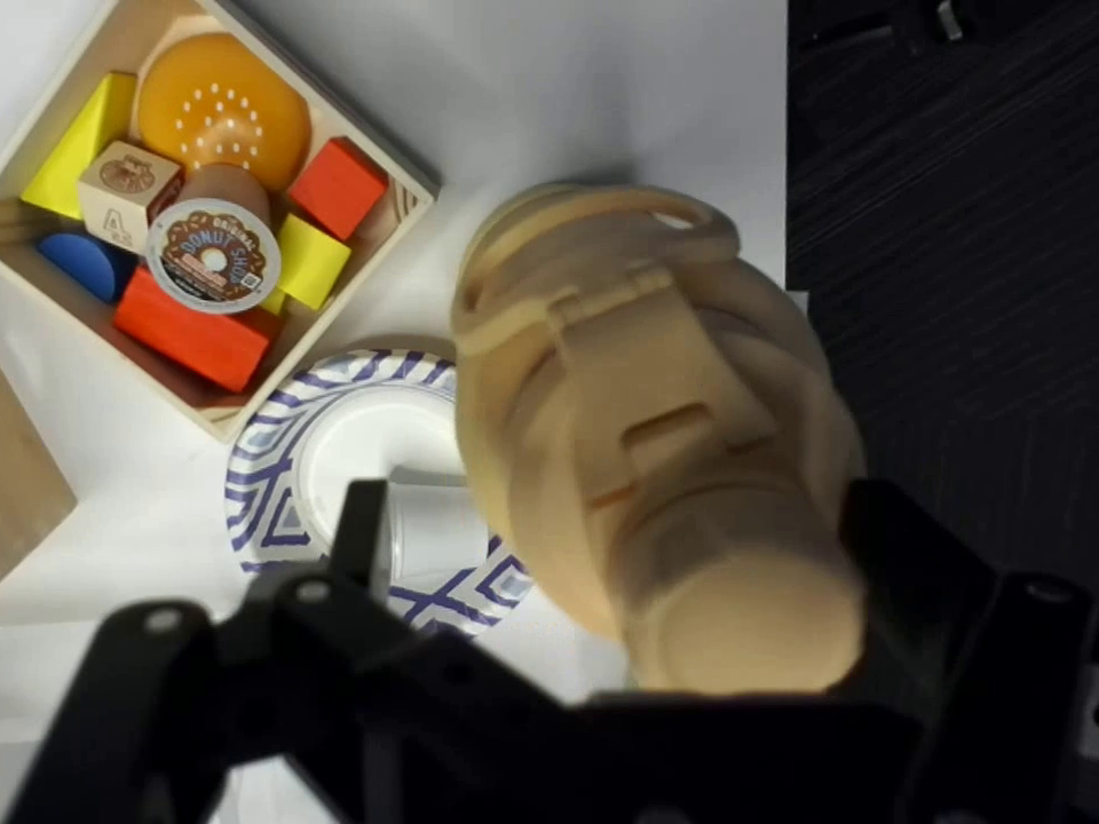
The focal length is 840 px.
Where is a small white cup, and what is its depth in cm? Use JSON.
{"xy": [439, 528], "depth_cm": 38.4}
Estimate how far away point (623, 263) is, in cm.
17.0
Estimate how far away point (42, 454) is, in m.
0.41
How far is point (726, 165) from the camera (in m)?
0.37
